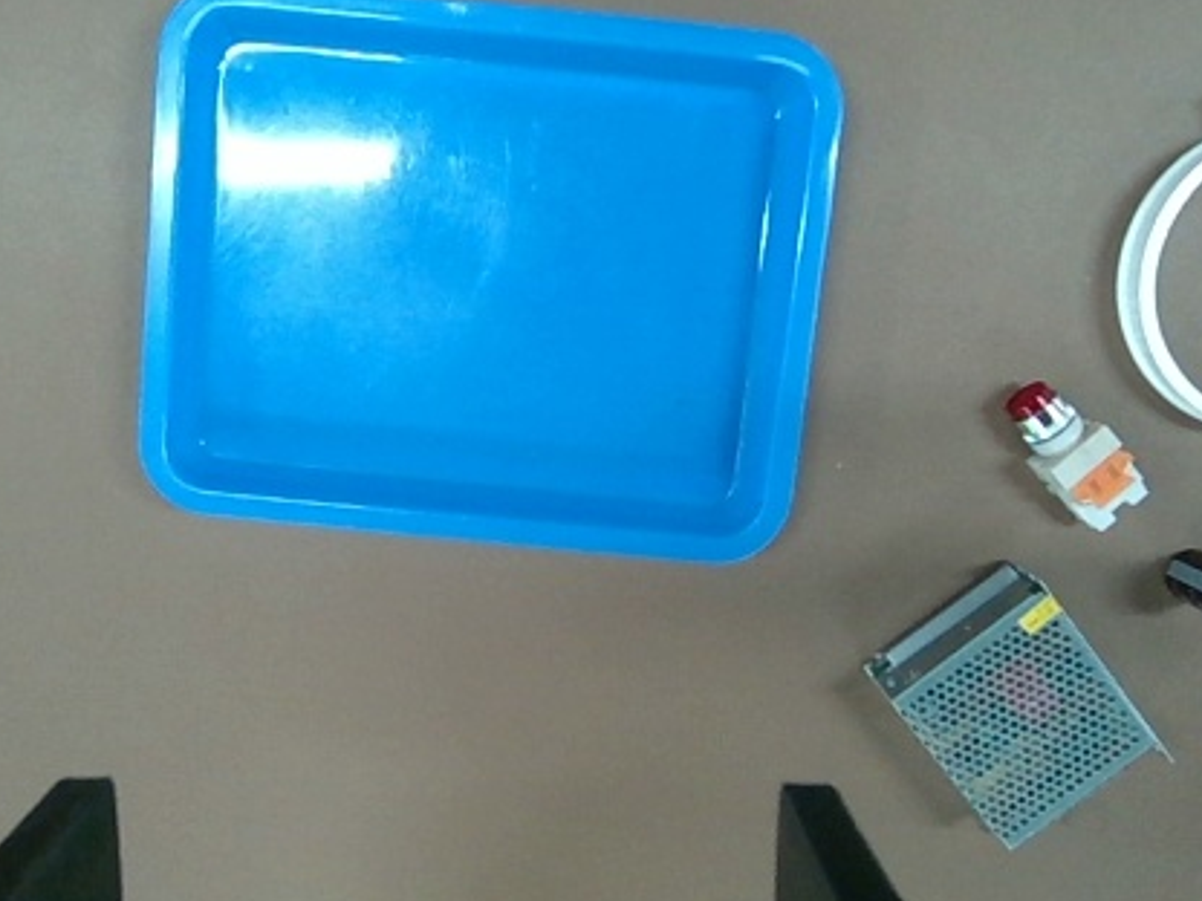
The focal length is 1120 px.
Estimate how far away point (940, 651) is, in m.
0.59
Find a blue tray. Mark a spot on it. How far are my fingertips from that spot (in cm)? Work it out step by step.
Where the fingertips would meet: at (447, 845), depth ~ 16.4 cm
Blue tray: at (486, 258), depth ~ 58.3 cm
Ahead = object depth - fingertip depth = 58.3 - 16.4 = 41.9 cm
Right of the fingertips ~ -0.6 cm
Down from the fingertips ~ -14.8 cm
Straight-line distance = sqrt(ahead**2 + right**2 + down**2) = sqrt(41.9**2 + (-0.6)**2 + (-14.8)**2) = 44.4 cm
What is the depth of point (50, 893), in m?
0.13
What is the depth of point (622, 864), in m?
0.64
